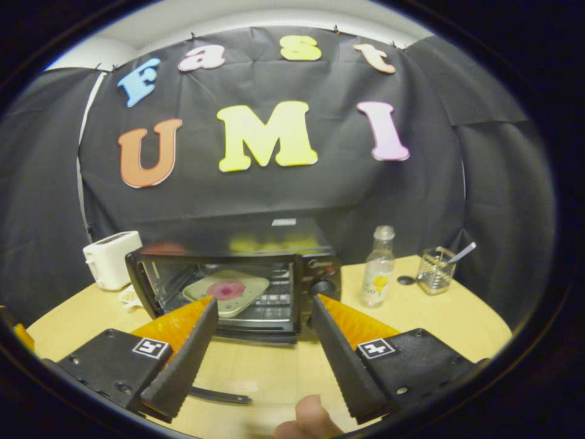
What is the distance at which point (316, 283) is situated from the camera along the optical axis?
0.854ft

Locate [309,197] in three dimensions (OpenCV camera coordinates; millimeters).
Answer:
(60, -88, 675)

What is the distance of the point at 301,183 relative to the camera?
0.667 meters

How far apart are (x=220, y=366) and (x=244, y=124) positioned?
80.2 cm

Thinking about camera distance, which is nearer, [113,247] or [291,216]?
[113,247]

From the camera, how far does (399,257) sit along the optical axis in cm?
71.6

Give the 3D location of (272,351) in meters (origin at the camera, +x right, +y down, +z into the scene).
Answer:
(-0.025, 0.275, 0.280)

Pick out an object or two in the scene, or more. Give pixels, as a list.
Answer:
- wire basket [436,271]
- oven [237,274]
- clear bottle [378,267]

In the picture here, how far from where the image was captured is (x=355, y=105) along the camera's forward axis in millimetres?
628

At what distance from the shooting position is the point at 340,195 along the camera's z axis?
67.7cm

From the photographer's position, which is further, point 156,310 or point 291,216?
point 291,216

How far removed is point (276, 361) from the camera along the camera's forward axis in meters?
0.254

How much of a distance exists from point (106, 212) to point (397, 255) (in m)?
1.199

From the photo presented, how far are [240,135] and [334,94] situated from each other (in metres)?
0.428

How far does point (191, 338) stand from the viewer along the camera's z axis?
0.073 metres

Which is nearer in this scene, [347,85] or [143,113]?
[143,113]

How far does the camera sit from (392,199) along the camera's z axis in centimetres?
68.3

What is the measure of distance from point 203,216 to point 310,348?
1.925ft
